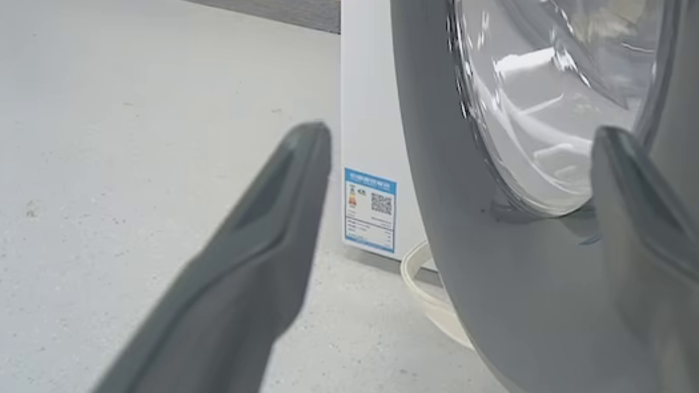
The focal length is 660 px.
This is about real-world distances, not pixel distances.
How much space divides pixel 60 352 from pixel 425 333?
15.29 inches

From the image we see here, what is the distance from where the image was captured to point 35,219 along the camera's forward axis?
0.98 meters

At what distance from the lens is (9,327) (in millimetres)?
832

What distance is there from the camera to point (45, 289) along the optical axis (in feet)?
2.88

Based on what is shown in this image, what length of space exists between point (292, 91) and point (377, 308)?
1.810 feet

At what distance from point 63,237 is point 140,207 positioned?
0.10 m

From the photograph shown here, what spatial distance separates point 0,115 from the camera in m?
1.20

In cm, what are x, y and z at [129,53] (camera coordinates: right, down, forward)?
(-43.6, -29.0, 138.7)

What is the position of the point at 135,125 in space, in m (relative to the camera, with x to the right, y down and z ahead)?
(-0.351, -0.123, 1.172)

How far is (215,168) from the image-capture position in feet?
3.49

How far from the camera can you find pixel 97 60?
1.36 metres

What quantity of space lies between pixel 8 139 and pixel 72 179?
17.5cm

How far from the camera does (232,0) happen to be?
4.998ft

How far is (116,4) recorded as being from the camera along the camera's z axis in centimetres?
158.5

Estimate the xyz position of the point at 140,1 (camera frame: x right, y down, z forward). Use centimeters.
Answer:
(-48.8, -45.9, 159.6)

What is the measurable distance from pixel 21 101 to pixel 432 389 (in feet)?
2.95

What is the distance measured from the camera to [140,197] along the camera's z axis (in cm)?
101.9
